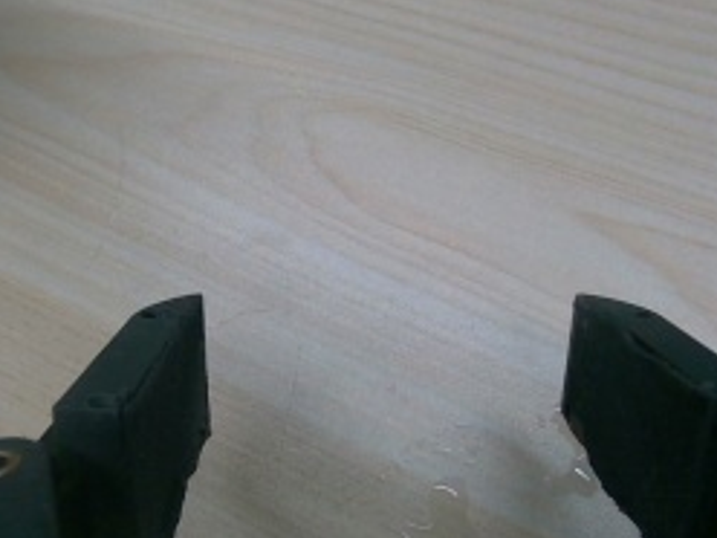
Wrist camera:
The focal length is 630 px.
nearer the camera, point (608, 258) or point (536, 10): point (608, 258)
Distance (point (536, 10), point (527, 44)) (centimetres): 1.5
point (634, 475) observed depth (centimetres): 8.0
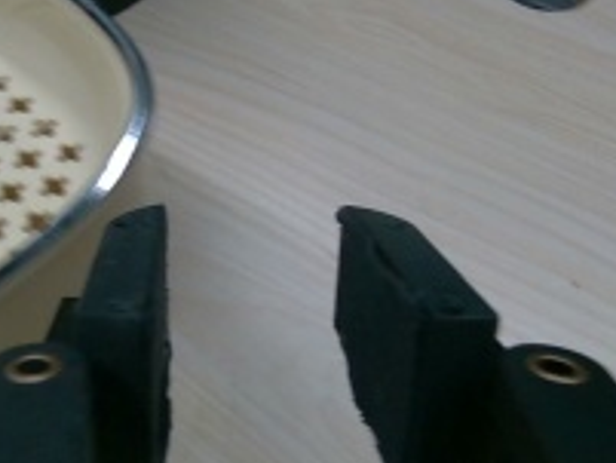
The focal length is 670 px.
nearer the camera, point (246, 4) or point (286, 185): point (286, 185)
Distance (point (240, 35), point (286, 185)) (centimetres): 10.3
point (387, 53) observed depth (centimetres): 34.7
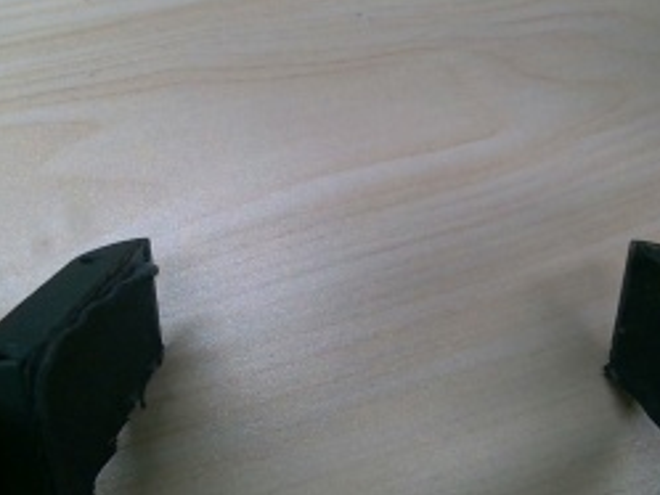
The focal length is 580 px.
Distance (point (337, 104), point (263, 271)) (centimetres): 4.4
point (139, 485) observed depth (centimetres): 9.0
